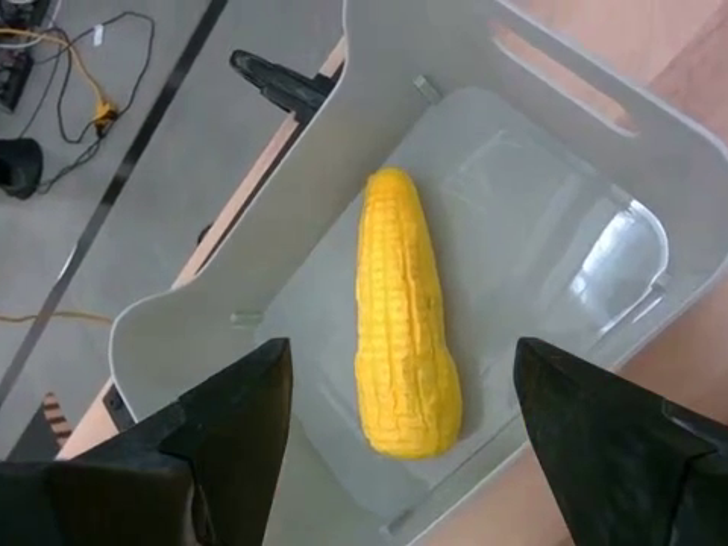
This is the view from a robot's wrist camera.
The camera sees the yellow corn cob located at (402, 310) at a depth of 8 in.
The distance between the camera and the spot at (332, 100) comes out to 8 in.
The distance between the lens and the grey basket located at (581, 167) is 8 in.
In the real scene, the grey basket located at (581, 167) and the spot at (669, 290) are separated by 2 in, point to point.
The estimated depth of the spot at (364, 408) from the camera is 8 in.
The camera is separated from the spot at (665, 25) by 8 in.
